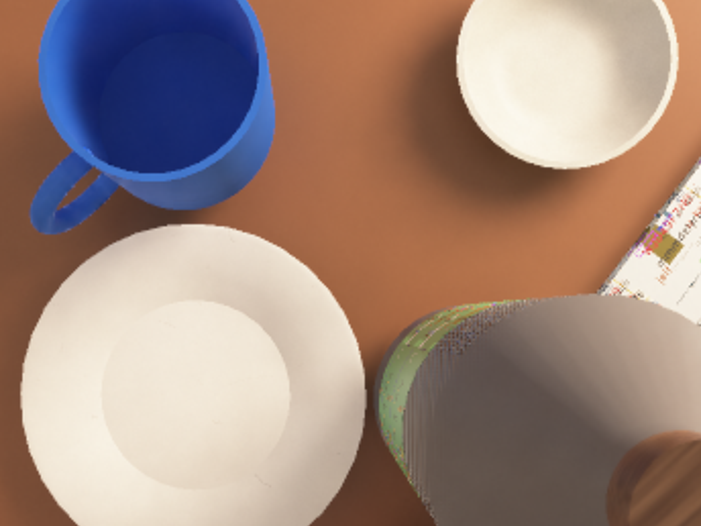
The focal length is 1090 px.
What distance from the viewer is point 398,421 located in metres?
0.379

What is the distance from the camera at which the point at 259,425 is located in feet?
1.677

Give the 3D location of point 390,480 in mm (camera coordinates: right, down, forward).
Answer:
(19, 103, 516)

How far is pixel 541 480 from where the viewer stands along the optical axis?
248 mm

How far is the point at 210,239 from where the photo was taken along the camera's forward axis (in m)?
0.502

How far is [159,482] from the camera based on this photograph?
19.99 inches

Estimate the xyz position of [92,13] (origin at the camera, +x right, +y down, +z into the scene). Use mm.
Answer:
(-104, -101, 443)

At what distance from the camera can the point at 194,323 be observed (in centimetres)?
51.2

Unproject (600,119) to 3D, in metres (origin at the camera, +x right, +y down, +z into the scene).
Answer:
(0.114, -0.066, 0.522)

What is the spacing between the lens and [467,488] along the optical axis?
27.1 centimetres

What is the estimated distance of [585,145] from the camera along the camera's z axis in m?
0.514

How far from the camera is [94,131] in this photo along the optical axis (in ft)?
1.640
